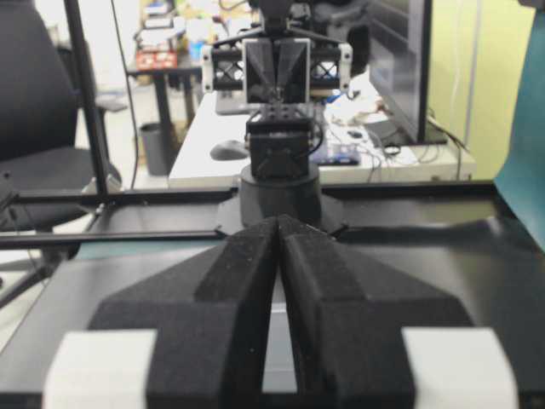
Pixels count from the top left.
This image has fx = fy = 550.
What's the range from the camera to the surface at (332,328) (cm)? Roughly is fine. 8 cm.
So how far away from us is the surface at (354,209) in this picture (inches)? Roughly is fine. 35 in.
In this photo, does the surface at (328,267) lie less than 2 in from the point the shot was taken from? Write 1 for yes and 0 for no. 0
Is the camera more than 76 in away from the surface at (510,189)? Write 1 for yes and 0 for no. 0
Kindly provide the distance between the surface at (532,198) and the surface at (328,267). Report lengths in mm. 811 mm.
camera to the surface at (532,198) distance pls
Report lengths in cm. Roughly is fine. 82 cm.
